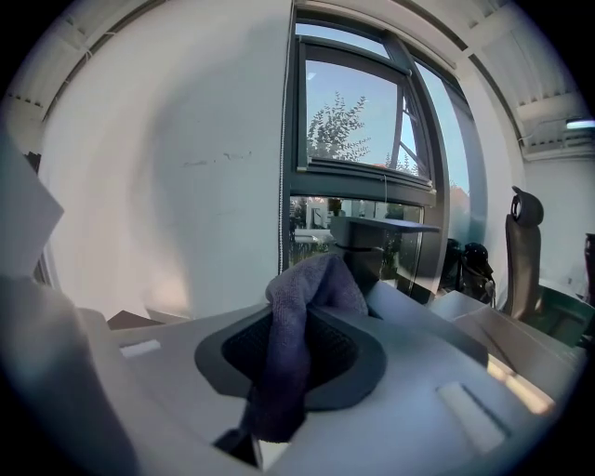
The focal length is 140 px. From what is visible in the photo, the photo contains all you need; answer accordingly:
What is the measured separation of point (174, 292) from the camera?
0.20 m

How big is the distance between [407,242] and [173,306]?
1.03 metres

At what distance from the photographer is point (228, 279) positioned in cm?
20.8

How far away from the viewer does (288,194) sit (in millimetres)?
432

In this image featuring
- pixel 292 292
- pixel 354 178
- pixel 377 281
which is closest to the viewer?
pixel 292 292

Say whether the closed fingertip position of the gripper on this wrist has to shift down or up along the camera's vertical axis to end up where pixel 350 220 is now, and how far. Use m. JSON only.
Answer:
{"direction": "up", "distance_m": 0.065}

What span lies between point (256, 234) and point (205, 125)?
20.3 centimetres

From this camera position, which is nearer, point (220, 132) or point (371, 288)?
point (371, 288)

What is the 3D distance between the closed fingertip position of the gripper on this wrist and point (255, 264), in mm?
116

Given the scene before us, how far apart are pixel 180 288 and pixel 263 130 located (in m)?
0.30

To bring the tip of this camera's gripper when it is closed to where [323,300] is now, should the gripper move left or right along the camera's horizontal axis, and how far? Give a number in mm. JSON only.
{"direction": "right", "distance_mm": 29}

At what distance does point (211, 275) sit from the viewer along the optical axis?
0.20 metres

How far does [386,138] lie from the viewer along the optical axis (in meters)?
0.55

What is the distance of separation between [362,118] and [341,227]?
75.3 cm

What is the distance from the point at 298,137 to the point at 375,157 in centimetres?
38.2

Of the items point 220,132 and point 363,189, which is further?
point 363,189

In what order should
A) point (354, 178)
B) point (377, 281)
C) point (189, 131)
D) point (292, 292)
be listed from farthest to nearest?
point (354, 178) > point (189, 131) > point (377, 281) > point (292, 292)

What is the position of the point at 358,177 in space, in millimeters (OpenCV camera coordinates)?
(242, -222, 484)

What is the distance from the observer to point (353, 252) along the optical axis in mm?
112

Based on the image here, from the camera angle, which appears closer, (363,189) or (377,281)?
(377,281)

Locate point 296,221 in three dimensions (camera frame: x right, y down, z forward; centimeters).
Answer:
(0.6, -6.2, 62.7)

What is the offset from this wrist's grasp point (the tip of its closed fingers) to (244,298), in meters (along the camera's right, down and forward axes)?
(-0.076, 0.053, 0.109)

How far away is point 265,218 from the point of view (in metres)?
0.20

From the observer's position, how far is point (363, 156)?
0.55m

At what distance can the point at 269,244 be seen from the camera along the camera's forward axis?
0.21m

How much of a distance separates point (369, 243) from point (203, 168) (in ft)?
0.80

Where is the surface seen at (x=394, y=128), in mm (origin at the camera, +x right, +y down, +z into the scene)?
(534, -571, 547)
